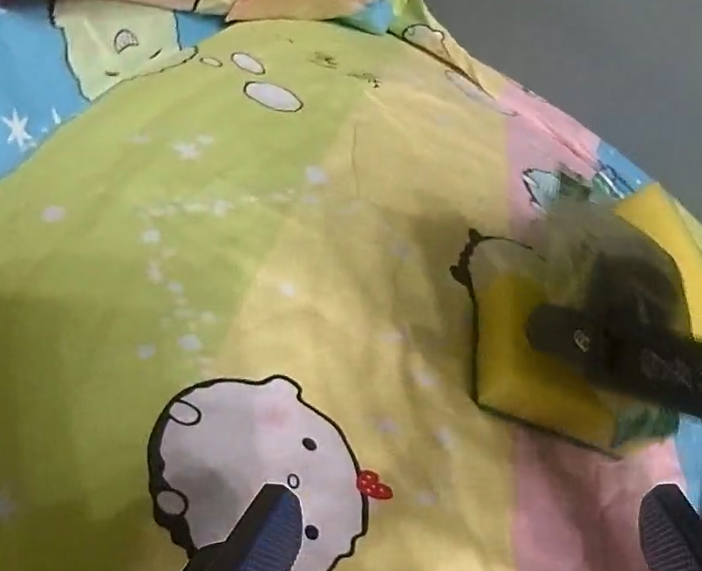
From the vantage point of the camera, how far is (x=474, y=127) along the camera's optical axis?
0.42m

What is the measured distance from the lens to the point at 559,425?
0.707 ft

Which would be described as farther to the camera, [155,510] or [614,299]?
[614,299]

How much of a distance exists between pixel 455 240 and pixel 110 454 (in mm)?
206

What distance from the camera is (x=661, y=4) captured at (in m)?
0.48

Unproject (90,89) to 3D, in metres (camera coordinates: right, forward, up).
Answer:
(-0.148, 0.259, 0.108)

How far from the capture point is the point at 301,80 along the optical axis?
1.096 feet

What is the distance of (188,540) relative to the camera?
0.432ft

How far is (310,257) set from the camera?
0.23m

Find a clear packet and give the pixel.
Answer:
(592, 250)

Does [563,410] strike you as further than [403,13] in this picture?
No

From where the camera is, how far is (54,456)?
5.12 inches

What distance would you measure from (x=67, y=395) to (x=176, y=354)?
0.04m

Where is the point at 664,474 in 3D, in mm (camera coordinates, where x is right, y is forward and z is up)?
(163, 235, -99)

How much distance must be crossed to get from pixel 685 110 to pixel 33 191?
0.65 metres

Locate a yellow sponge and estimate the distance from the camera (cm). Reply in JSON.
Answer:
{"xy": [531, 363], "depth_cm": 20.4}

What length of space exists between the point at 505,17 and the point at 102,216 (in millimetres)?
501

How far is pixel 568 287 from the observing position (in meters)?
0.20
